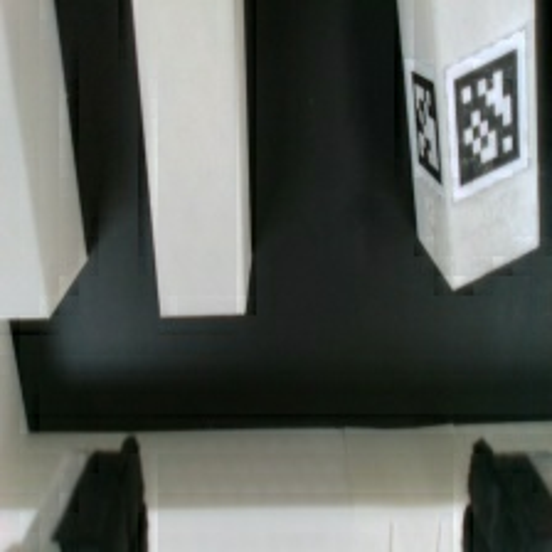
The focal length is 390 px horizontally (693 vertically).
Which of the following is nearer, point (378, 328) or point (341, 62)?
point (341, 62)

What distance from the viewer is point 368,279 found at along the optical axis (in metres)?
0.171

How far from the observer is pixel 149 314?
0.176 m

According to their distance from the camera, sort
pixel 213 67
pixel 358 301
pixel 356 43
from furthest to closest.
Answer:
pixel 358 301 → pixel 356 43 → pixel 213 67

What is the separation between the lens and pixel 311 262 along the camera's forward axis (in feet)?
0.557

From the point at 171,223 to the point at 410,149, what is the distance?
95 mm

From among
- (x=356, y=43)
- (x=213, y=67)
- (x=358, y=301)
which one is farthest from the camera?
(x=358, y=301)

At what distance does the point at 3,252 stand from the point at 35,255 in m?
0.011

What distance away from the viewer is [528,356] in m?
0.177

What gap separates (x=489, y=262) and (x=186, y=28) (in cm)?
11.2

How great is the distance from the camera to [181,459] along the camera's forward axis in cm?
17.8

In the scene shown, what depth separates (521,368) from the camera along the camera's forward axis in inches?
7.04

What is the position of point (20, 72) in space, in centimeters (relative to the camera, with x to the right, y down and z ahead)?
(-8.7, -3.8, 13.1)

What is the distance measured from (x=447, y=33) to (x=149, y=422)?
15.7 cm

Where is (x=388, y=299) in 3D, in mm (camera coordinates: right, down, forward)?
(48, 7, 173)

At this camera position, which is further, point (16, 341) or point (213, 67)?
point (16, 341)

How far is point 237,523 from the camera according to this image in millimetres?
164

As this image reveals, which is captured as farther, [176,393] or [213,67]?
[176,393]

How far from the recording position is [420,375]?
18.1 centimetres

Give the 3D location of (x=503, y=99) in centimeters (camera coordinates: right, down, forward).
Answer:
(7.3, -3.1, 12.7)

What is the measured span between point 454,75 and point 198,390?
130mm

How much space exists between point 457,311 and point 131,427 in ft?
0.507

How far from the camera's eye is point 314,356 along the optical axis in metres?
0.180
